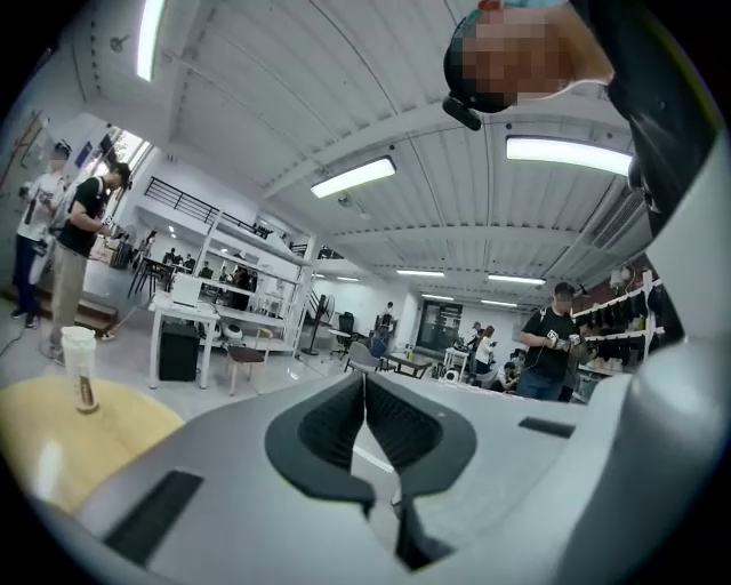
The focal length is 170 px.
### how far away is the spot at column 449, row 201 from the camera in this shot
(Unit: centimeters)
Roughly 219.3 centimeters.

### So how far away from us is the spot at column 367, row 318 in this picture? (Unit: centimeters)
Approximately 507.9 centimeters.

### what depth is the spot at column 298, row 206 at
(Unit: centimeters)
It's roughly 324.4 centimeters from the lens.

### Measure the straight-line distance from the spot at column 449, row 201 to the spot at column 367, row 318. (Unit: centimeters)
About 376.6 centimeters apart.

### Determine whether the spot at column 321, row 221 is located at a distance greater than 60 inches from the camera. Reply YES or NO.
YES.

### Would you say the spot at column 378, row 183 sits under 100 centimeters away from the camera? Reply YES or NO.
NO.

